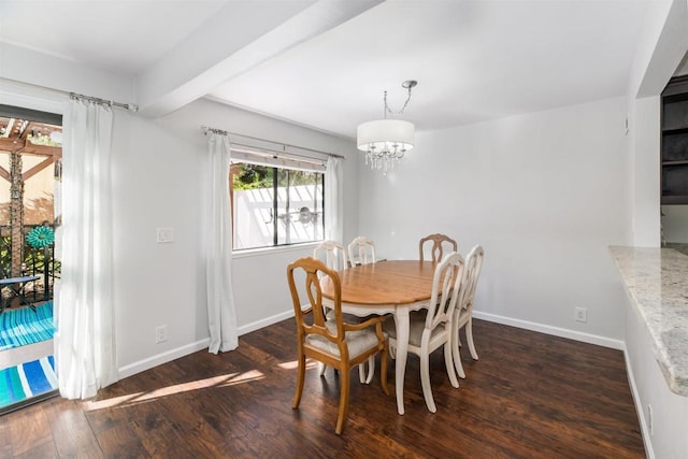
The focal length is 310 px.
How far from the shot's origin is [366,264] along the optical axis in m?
3.30

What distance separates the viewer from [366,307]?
201 centimetres

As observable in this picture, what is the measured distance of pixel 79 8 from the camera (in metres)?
1.65

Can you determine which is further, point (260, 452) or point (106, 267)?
point (106, 267)

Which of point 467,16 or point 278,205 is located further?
point 278,205

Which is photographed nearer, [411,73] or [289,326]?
[411,73]

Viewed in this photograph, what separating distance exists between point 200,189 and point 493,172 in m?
3.23

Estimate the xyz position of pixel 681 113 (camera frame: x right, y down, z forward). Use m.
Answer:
(2.49, -0.86, 2.29)

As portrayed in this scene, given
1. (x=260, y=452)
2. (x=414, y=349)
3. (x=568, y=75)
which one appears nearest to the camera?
(x=260, y=452)

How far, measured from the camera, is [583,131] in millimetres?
3105

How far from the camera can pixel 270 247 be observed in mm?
3736

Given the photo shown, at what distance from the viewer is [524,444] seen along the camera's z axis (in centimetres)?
175

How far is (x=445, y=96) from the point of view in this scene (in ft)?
9.50

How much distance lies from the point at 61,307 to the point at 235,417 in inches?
57.5

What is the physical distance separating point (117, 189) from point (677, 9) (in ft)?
11.1

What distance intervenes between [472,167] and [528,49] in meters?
1.82

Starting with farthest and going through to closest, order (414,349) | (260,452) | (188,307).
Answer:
1. (188,307)
2. (414,349)
3. (260,452)

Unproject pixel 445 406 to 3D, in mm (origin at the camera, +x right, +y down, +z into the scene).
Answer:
(685, 1197, 2088)

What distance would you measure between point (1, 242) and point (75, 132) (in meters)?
0.88

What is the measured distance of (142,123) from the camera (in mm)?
2561

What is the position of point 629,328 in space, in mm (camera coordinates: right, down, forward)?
(2325, 806, 2521)

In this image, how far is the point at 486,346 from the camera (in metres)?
3.01

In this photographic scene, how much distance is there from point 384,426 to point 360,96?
264 centimetres
